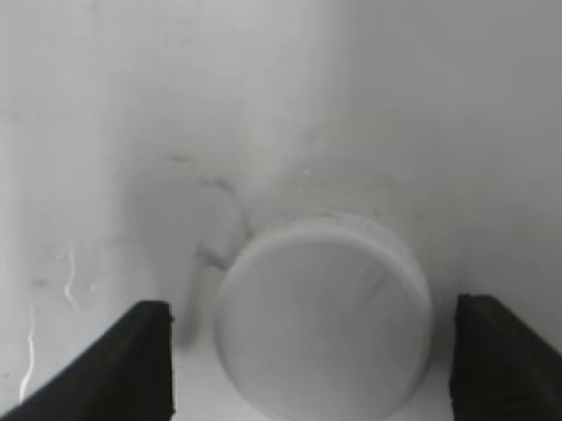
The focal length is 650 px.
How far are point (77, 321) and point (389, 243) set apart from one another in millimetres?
65

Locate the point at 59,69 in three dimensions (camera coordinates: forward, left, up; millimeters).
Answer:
(121, 40, 25)

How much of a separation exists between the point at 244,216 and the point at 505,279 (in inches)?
1.94

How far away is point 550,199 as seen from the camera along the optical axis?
112 mm

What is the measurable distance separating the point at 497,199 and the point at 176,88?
0.06 meters

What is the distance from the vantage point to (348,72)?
11.3cm

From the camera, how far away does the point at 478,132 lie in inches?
4.39

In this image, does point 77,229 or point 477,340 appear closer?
point 477,340

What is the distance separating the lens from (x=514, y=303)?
0.386ft

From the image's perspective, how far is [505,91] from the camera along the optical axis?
10.9 cm

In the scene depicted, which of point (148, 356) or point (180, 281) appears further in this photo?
point (180, 281)

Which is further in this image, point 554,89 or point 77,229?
point 77,229

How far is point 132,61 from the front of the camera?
11.9 centimetres

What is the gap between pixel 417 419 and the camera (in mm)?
126

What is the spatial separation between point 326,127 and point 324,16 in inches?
0.74

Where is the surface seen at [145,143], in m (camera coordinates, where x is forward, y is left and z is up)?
(0.122, 0.025, 0.012)

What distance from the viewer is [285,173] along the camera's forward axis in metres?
0.12

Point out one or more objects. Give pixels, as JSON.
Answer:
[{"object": "white cap", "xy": [324, 321]}]
